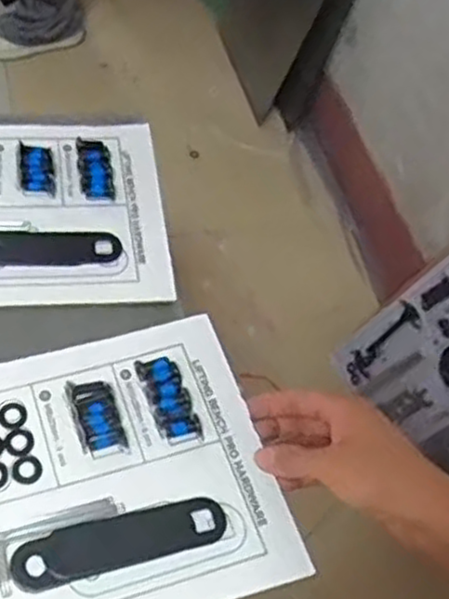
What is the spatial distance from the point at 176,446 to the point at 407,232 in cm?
107.8

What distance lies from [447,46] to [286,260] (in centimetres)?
50.7

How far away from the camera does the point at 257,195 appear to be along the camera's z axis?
1.630 metres

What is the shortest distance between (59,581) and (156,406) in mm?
128

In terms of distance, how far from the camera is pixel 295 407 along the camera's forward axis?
0.512m

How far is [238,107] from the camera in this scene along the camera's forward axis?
1.807 metres

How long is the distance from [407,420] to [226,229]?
0.522 meters

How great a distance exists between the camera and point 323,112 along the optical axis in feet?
5.566

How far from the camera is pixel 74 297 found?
0.554m

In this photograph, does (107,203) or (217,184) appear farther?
(217,184)

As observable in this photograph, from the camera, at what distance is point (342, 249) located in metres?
1.620

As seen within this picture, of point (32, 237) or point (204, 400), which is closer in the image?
point (204, 400)

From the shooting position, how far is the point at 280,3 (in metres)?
1.659

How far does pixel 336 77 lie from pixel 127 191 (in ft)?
3.626

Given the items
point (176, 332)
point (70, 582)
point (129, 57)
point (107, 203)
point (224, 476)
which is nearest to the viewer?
point (70, 582)

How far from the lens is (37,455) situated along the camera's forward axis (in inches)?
18.61

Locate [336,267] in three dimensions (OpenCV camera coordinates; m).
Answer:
(0.230, -0.067, 1.593)

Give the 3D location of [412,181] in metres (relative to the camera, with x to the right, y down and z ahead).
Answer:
(0.348, -0.221, 1.456)

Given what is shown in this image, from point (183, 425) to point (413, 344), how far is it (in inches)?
35.17

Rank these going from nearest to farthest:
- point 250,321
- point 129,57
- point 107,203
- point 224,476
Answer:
point 224,476
point 107,203
point 250,321
point 129,57

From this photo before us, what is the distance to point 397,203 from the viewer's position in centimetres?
151.8

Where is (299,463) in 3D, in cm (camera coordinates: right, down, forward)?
(4.6, 10.3, 47.4)

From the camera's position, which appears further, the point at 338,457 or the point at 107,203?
the point at 107,203
